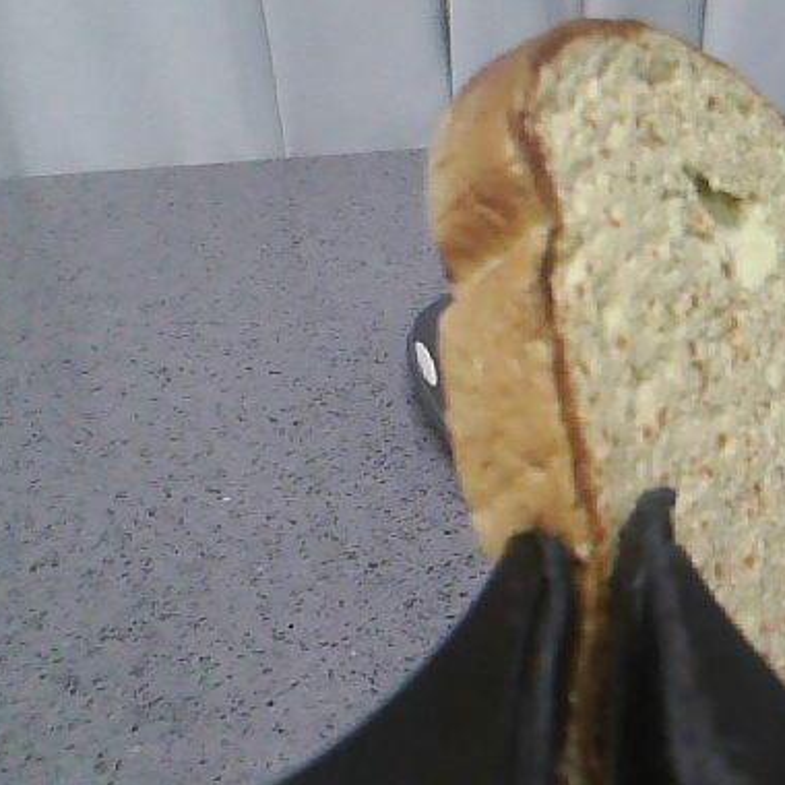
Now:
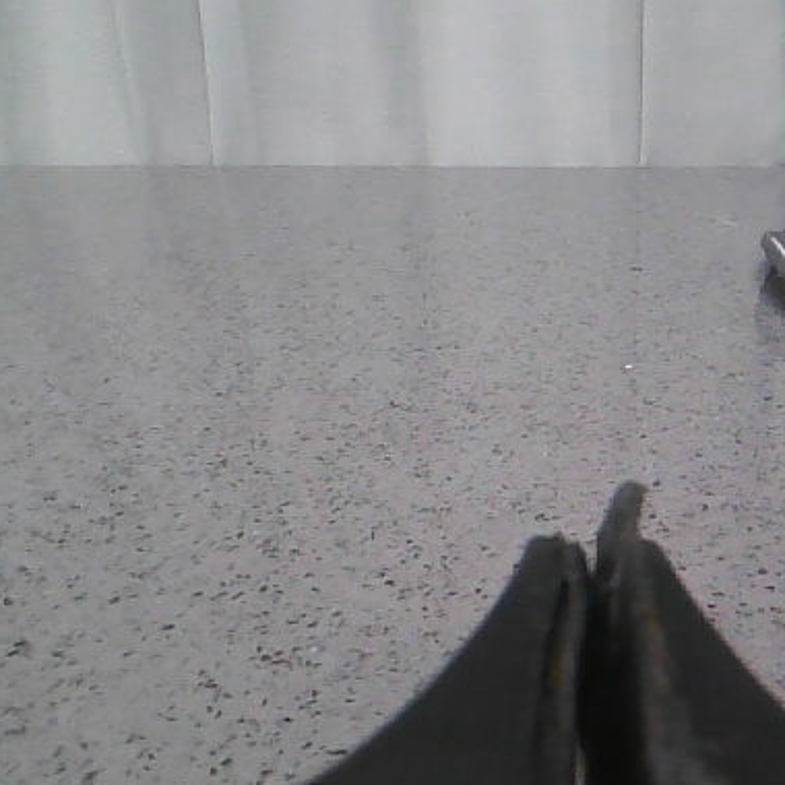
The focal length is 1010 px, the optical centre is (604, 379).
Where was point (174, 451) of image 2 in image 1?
out of view
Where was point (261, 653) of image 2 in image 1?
out of view
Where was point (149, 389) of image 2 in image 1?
out of view
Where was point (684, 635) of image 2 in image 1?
on the gripper
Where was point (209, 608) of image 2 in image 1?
out of view
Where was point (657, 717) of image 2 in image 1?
on the gripper
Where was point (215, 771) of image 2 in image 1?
out of view
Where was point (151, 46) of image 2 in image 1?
out of view
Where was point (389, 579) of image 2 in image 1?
out of view
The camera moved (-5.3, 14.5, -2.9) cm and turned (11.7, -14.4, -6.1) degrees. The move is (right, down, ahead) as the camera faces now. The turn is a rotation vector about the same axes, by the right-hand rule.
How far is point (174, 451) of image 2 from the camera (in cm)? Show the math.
In image 1: out of view, so can't triangulate
Depth ≈ 33.9 cm
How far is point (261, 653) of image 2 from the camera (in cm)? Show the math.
In image 1: out of view, so can't triangulate
Depth ≈ 24.3 cm
